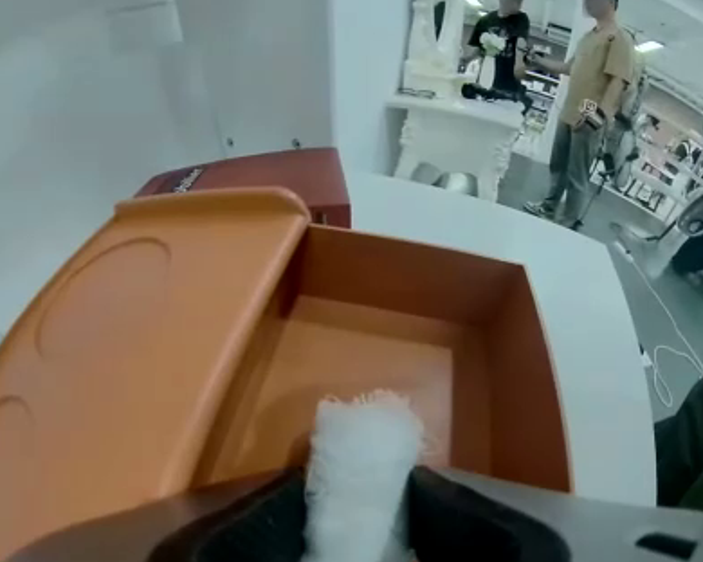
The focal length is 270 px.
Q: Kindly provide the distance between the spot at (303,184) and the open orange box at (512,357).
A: 227 mm
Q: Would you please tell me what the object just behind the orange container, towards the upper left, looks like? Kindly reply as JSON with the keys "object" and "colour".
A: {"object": "box", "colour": "dark red"}
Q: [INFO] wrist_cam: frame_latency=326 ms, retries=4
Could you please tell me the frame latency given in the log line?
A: 326 ms
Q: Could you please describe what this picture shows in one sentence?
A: A gripper holds a fluffy white item over an open orange box on a white table, with two people standing in the background of a bright room.
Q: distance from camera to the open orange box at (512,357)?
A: 119 mm
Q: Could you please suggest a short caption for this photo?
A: Gripper holding a white item over an open box
